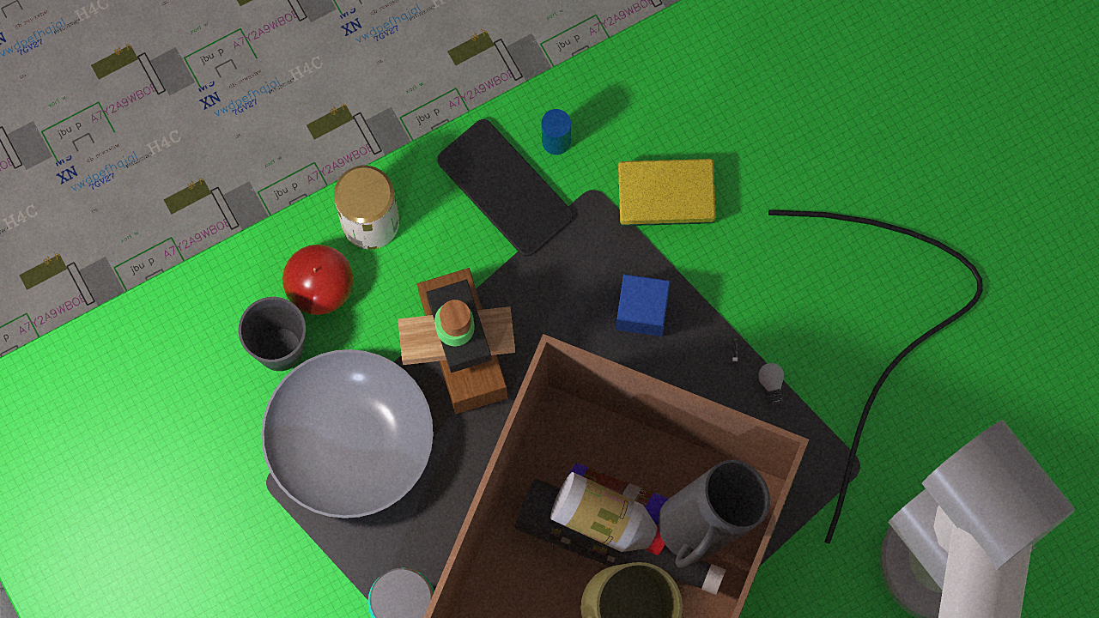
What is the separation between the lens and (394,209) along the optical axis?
3.459 metres

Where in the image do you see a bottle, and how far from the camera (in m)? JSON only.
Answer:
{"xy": [605, 516], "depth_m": 3.279}

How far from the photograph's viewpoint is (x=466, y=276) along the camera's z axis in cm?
346.3

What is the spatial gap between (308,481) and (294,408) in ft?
0.271

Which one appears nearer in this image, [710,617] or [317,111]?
[710,617]

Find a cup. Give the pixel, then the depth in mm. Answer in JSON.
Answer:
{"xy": [273, 332], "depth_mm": 3511}

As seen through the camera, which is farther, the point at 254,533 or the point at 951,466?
the point at 254,533

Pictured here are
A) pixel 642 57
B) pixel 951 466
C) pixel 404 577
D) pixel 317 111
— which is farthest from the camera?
pixel 317 111

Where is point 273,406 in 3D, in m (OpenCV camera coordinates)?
(-0.305, 0.108, 3.453)

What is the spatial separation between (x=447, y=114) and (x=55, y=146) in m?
0.548

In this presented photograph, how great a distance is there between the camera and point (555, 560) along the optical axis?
344.7cm

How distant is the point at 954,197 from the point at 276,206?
1144mm

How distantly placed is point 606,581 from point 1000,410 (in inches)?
22.00

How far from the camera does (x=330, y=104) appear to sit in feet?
14.306

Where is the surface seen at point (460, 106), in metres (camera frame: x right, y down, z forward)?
(-0.124, -0.282, 4.358)

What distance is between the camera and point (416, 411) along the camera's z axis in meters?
3.463

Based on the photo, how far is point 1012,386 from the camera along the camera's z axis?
137.58 inches

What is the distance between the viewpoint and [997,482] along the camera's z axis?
3.093 metres

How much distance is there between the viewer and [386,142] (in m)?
4.347
